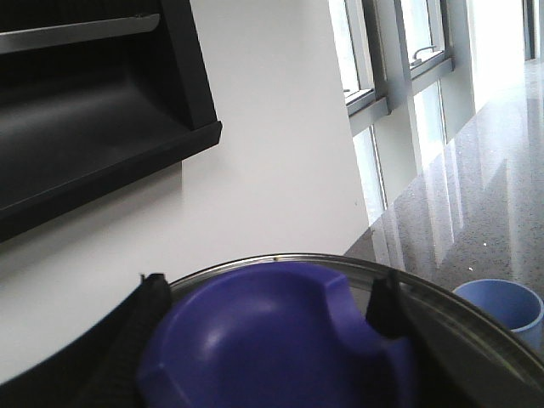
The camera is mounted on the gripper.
Is it the spot at [320, 178] or the spot at [130, 251] that's closer to the camera? Tell me briefly.
It looks like the spot at [130, 251] is nearer.

Please tell me the depth of the spot at [474, 163] as seen from the camera. [mm] Tell me briefly.
The depth is 994 millimetres.

Looking at this photo, what's the depth of the spot at [371, 75] in mm? Tell me briefly.
That's 1516 millimetres.

Range to the spot at [240, 58] in mm? Tell me briefly.
530 millimetres.

Please give distance of the spot at [181, 388] from the spot at [320, 178]. [mm] Tell me briefly.
Somewhere around 614 millimetres.

camera to the spot at [181, 388] distance pls
[mm] Tell me briefly.
I'd estimate 85 millimetres.

What's the depth of the spot at [138, 307] in this frame in mm? Tell me briefly.
It's about 89 millimetres away.

